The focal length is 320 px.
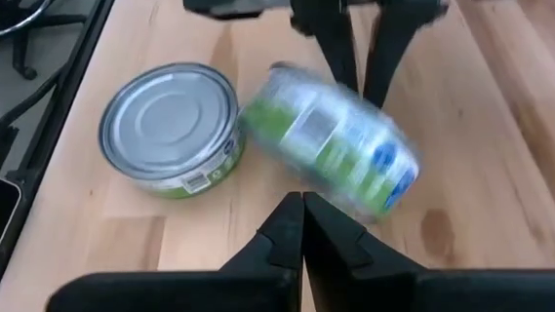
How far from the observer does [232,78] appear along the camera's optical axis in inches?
9.58

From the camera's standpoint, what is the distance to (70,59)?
0.903ft

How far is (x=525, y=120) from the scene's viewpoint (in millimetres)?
198

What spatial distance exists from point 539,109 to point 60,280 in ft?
1.016

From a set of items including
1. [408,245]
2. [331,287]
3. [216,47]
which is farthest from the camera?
[216,47]

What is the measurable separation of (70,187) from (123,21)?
175mm

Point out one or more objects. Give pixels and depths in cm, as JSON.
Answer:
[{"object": "tipped silver tin", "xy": [333, 150], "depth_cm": 11.6}]

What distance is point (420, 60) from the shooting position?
0.761 ft

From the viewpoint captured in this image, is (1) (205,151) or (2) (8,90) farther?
(2) (8,90)

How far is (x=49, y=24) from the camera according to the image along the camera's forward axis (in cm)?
163.4

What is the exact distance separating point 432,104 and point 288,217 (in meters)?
0.171

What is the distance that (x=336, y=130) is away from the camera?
4.55 inches

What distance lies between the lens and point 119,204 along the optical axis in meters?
0.199

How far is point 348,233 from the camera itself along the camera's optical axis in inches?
2.89

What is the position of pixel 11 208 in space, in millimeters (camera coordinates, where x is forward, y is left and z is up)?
(189, 162, -32)

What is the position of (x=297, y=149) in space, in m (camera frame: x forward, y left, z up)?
(0.116, -0.007, 0.002)

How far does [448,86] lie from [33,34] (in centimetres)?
209.0

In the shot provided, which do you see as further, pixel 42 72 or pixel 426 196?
pixel 42 72
